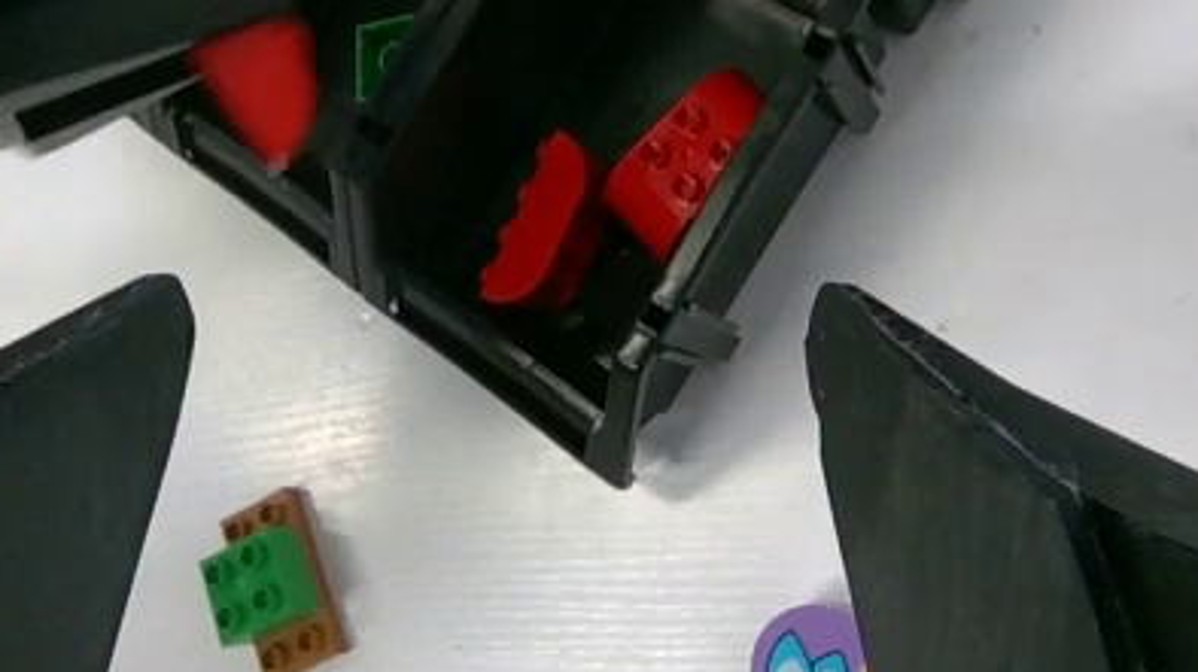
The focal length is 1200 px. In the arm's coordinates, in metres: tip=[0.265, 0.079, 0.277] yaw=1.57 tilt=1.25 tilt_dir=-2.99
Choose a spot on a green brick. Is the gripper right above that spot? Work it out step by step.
Green brick: pixel (256, 579)
Where the gripper would land: (871, 481)
Gap right in the picture ≈ -0.213 m
Gap up in the picture ≈ -0.031 m
Picture right, in the arm's axes = (cos(yaw), sin(yaw)) = (cos(1.57), sin(1.57)) = (0.001, 1.000)
Picture up, in the arm's axes = (-sin(yaw), cos(yaw)) = (-1.000, 0.001)
Move = gap right * picture right + gap up * picture up = -0.213 * (0.001, 1.000) + (-0.031) * (-1.000, 0.001) = (0.031, -0.213) m
Target = tip + move = (0.265, 0.079) + (0.031, -0.213) = (0.296, -0.134) m
Distance to move = sqrt(0.031^2 + (-0.213)^2) = 0.215 m
Lined up (within 0.02 m)? 0.215 >= 0.02, so no
